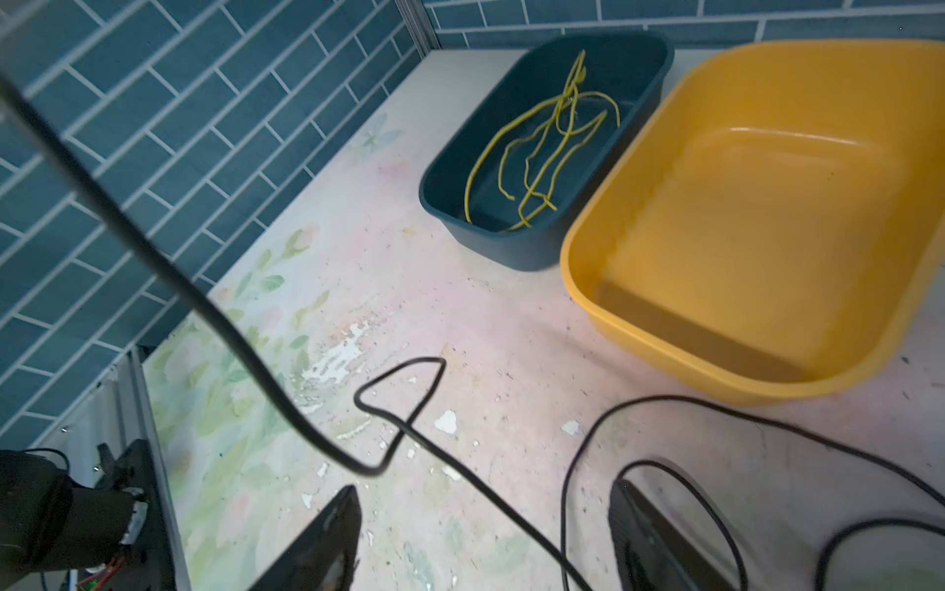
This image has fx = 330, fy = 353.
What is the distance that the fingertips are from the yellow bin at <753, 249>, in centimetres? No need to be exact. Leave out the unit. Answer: 27
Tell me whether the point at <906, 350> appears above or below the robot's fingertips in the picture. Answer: above
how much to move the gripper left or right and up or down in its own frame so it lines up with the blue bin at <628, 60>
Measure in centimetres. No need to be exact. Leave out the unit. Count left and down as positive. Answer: -15, -15
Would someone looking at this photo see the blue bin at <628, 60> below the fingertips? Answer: no
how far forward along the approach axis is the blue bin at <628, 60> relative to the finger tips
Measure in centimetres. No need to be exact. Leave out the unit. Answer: 34
